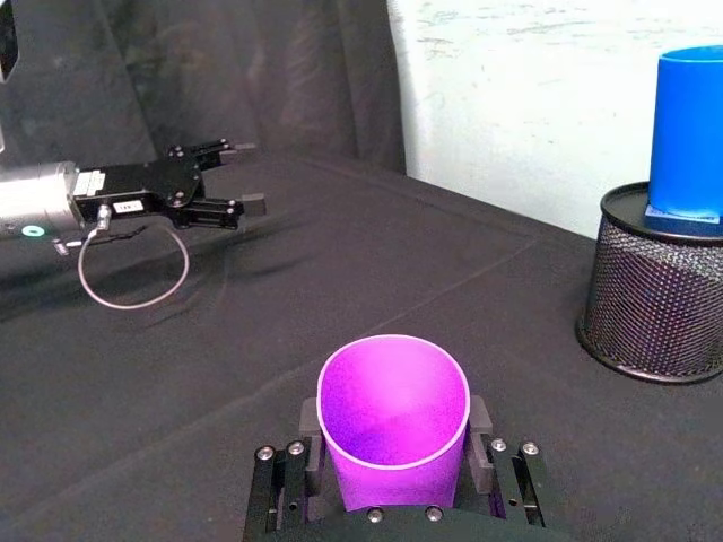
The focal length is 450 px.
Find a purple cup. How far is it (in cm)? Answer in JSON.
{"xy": [392, 398], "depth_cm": 17.4}
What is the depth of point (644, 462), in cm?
22.5
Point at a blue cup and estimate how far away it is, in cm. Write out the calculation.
Pixel: (686, 166)
Endpoints: (685, 49), (685, 216)
Apparent span = 216 - 49 = 167 px
Physical span ≈ 9.2 cm
Depth = focal length · physical span / apparent span = 450 · 9.2 / 167 = 24.8 cm
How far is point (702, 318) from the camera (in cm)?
24.2
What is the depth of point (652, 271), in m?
0.240
